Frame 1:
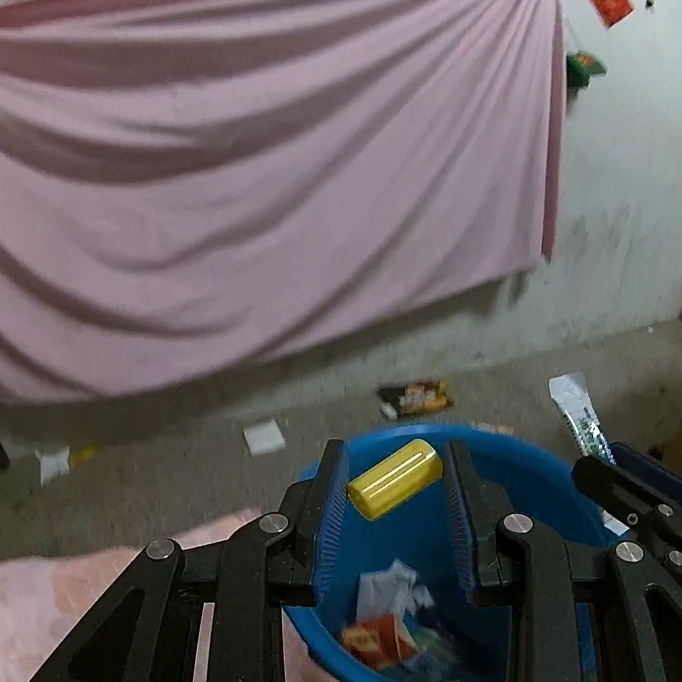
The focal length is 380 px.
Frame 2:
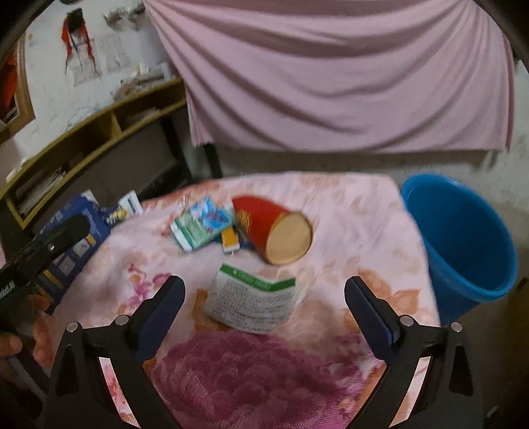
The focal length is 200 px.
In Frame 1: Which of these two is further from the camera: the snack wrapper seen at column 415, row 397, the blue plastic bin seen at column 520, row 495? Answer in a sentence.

The farther one is the snack wrapper.

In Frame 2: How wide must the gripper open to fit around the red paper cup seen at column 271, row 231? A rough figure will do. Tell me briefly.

Around 2 inches, I'd say.

